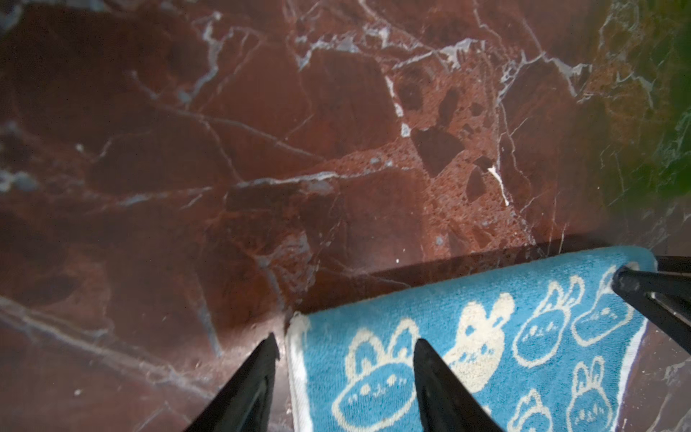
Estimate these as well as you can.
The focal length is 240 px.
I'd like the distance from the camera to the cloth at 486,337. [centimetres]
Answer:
Roughly 14.1 cm from the viewpoint.
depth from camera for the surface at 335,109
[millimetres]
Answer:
The depth is 108 mm.
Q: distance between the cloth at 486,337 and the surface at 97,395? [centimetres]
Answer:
About 18.4 cm, straight-line.
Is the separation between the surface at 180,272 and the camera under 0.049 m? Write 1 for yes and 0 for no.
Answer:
0
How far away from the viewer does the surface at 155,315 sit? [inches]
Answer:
3.8 in from the camera.
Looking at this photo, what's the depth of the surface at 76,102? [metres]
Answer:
0.081 m.
